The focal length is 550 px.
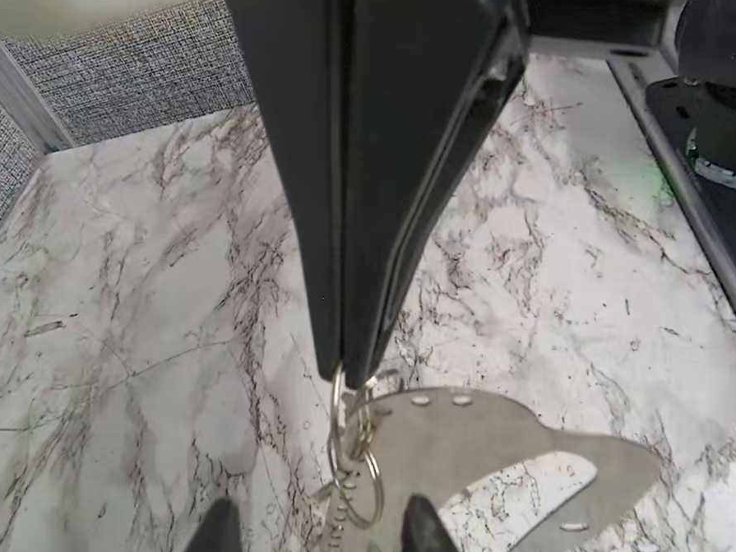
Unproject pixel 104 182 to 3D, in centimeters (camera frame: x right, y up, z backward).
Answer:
(-32.5, 10.8, -64.0)

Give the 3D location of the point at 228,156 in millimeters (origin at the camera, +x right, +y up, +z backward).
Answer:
(-160, 128, -605)

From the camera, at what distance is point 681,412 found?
1.123ft

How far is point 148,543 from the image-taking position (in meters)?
0.366

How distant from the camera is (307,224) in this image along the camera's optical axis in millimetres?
102

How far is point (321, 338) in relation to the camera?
0.114m

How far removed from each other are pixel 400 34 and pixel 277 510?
0.333m

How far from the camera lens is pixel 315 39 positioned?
0.086m

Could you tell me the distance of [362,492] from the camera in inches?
12.77

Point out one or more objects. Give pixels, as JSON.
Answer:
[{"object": "small wire ring", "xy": [336, 398]}, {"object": "keyring", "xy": [485, 429]}]

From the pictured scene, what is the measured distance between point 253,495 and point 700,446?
0.260 meters

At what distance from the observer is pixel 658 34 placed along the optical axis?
0.112 meters

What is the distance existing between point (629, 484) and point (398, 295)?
0.267 metres

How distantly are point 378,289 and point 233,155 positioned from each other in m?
0.536

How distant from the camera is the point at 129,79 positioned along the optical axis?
2.327 feet

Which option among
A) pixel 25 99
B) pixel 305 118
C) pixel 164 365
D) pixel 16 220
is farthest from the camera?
pixel 25 99

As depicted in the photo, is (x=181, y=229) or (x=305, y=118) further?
(x=181, y=229)

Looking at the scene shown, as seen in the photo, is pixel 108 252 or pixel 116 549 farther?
pixel 108 252
